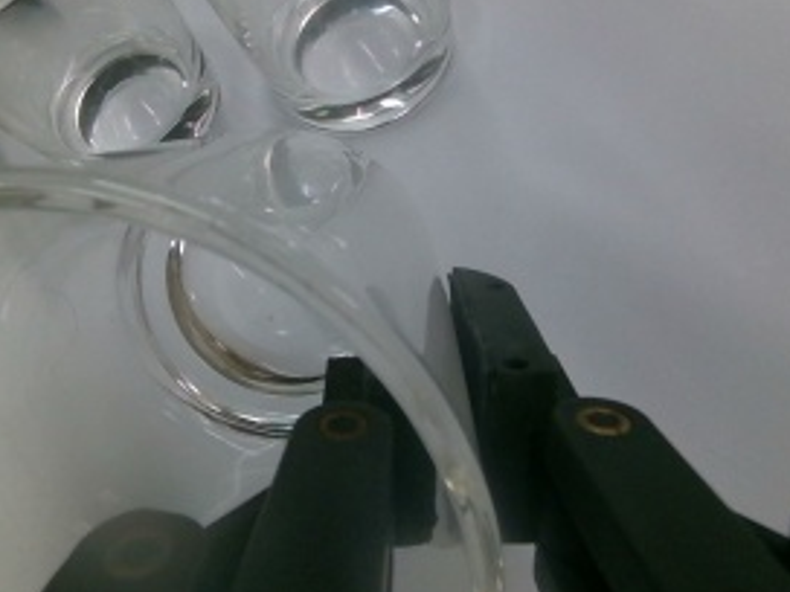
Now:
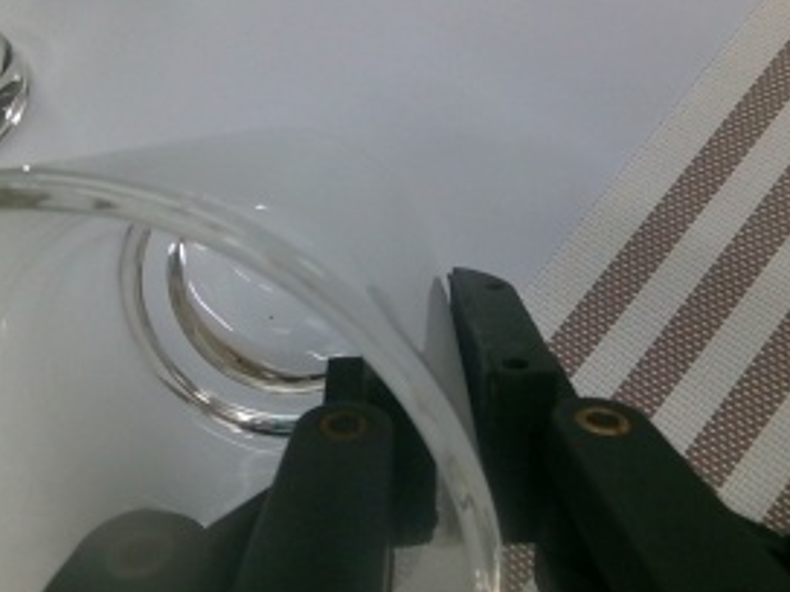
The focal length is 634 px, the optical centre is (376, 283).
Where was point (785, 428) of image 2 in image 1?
out of view
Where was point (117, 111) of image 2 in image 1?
[571, 119]
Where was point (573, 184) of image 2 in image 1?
out of view
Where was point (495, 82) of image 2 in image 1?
out of view
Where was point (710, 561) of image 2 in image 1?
on the gripper
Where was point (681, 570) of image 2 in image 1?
on the gripper
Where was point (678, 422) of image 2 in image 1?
out of view
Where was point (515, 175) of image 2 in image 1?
out of view
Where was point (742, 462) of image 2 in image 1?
out of view
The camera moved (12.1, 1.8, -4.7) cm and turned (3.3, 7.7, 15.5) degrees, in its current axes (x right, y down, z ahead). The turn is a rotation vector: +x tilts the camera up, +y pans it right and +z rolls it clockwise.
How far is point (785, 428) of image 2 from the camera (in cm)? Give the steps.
Same point in image 1: out of view, so can't triangulate
Depth: about 16.3 cm
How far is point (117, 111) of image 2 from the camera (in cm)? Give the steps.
Same point in image 1: (571, 119)
Lens distortion: small
Corrected for the turn = (571, 119) rotated by (-3.3, -7.7, -15.5) degrees = (436, 128)
Parallax in x = 436 - 117 = 319 px
Pixels from centre = 436 - 376 = 60 px
Depth = (focal length * move right - pixels from centre * move ahead) / parallax = (634 * 12.1 - 60 * (-4.7)) / 319 = (7671.4 - (-282)) / 319 = 7953.4 / 319 = 24.9 cm
